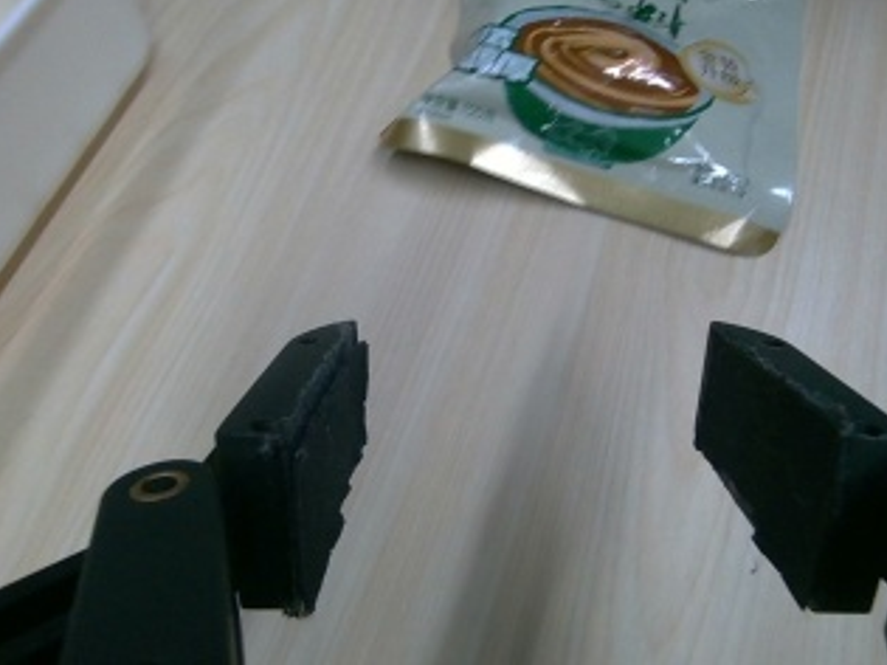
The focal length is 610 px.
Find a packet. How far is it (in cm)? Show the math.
Position in the image: (612, 100)
Edges: (414, 104), (796, 123)
Apparent span = sqrt((796 - 414)**2 + (123 - 104)**2) = 382 px
Actual span ~ 12.7 cm
Depth = focal length * actual span / apparent span = 610 * 12.7 / 382 = 20.3 cm
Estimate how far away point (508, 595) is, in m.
0.146
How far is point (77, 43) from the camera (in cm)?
17.8
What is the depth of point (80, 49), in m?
0.180
